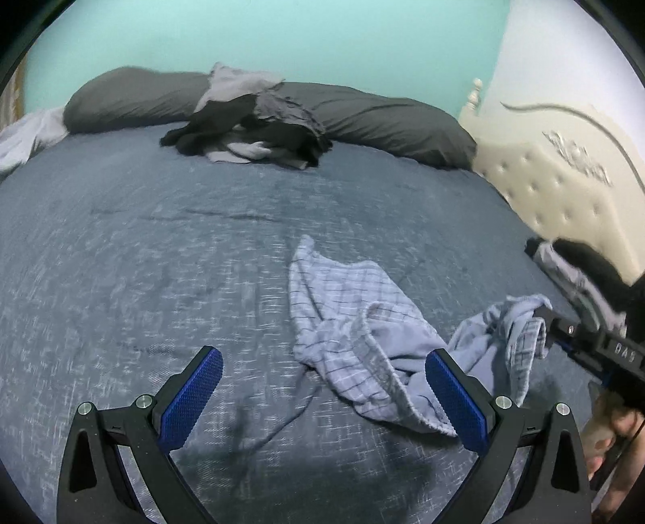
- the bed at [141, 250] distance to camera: 22.8 centimeters
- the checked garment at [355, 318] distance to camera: 22.2 centimeters
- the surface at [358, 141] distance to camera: 81.8 centimeters
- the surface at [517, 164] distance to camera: 75.5 centimeters
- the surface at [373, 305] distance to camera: 22.7 centimeters
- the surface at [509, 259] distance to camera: 47.7 centimeters
